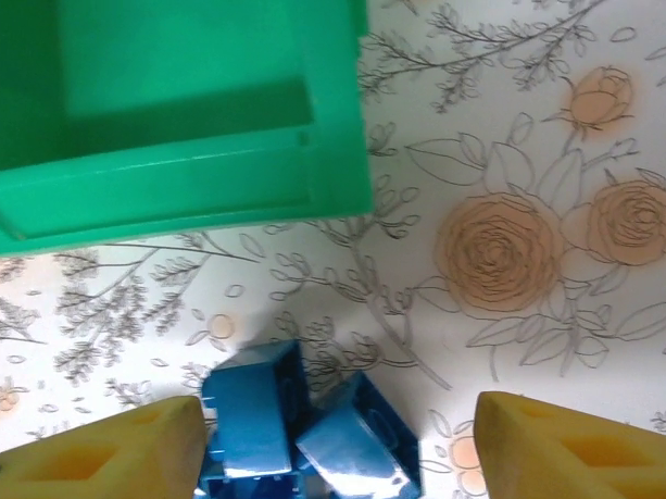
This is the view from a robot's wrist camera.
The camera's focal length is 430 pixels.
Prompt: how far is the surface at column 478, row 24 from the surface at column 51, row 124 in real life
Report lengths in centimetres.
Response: Just about 14.8 cm.

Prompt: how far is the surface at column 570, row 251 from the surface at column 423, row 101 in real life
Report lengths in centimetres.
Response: Just about 6.7 cm.

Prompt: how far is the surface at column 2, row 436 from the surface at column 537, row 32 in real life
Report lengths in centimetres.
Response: Just about 24.4 cm.

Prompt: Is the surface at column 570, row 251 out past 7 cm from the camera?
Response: yes

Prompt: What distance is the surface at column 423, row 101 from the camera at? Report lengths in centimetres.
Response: Close to 13.8 cm.

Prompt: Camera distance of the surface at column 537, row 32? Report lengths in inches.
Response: Around 5.2 in.

